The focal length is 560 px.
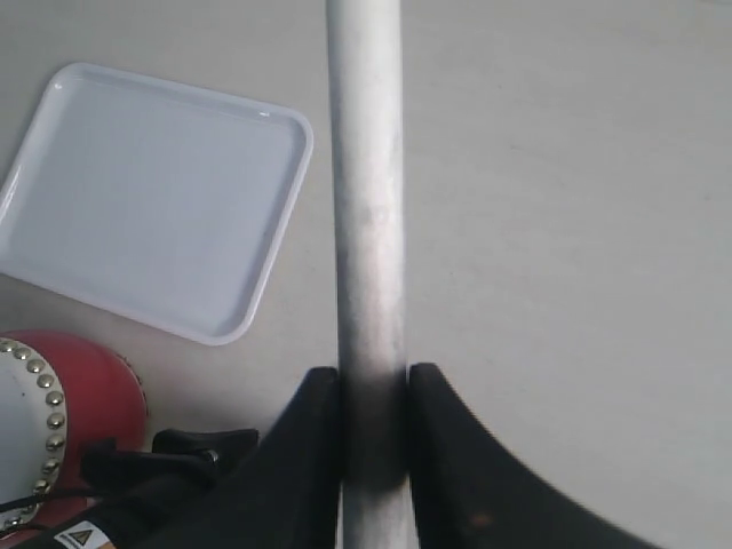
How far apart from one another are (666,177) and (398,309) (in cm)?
35.6

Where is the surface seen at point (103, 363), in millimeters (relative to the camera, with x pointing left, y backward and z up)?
(188, -410, -80)

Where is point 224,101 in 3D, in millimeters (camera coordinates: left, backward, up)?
(117, -476, 127)

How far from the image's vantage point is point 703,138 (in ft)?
1.28

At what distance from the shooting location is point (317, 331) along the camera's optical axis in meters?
0.42

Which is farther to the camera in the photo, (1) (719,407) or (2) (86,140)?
(2) (86,140)

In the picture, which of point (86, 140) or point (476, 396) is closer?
point (476, 396)

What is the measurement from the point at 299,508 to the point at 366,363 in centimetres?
3.6

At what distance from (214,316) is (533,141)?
0.28 m

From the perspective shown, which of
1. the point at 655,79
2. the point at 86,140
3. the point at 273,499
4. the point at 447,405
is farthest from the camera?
the point at 86,140

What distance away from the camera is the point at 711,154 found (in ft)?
1.27

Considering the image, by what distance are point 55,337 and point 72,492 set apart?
0.11 metres

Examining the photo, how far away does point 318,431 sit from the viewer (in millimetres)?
89

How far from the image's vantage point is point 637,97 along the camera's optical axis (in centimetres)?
40.8

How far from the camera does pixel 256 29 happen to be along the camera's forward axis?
49.2 cm

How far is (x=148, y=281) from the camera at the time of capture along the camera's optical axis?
457 mm

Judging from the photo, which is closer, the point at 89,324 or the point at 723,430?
the point at 723,430

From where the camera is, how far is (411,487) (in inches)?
4.18

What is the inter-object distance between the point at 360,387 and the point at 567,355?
0.31 meters

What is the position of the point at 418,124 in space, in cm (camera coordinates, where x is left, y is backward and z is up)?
(-4.2, -44.0, 10.0)

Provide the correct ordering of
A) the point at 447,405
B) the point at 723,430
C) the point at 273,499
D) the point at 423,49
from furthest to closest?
the point at 423,49
the point at 723,430
the point at 447,405
the point at 273,499

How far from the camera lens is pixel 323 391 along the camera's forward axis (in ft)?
0.34

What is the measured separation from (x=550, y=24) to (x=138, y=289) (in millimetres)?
384
